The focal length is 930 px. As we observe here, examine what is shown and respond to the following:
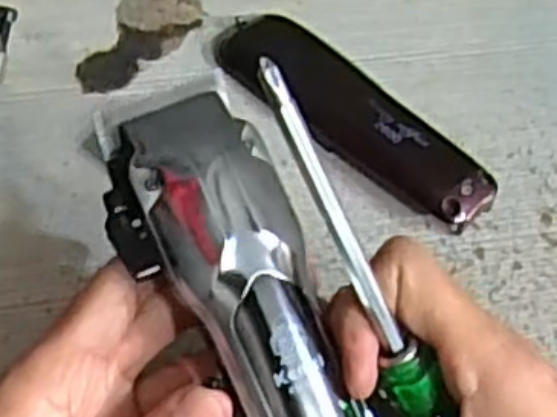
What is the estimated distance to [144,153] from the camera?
11.41 inches

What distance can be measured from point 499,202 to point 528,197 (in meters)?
0.014

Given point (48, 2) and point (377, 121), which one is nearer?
point (377, 121)

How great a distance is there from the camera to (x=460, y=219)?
1.271ft

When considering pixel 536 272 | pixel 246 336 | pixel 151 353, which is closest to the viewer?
pixel 246 336

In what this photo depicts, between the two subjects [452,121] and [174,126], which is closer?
[174,126]

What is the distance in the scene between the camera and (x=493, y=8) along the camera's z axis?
466 mm

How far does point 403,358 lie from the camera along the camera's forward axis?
0.284 m

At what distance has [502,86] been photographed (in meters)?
0.437

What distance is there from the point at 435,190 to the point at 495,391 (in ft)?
0.420

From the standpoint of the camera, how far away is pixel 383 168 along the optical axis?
0.402 m

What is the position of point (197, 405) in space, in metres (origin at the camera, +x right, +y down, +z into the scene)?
(-0.025, 0.060, 0.286)

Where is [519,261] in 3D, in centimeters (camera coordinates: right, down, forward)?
(10.1, 2.2, 38.7)

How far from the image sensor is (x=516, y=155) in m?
0.415

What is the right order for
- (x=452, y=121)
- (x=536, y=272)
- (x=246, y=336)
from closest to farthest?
(x=246, y=336), (x=536, y=272), (x=452, y=121)

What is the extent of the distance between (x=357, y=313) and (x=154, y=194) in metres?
0.072

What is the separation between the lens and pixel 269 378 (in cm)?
28.2

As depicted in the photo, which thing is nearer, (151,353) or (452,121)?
(151,353)

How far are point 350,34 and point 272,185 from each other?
17.7 cm

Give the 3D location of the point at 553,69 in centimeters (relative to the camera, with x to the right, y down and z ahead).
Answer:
(13.3, -6.7, 44.4)

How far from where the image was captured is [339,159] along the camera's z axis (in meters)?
0.411

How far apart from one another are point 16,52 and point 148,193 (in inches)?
7.08

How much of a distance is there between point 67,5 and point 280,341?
0.788 ft
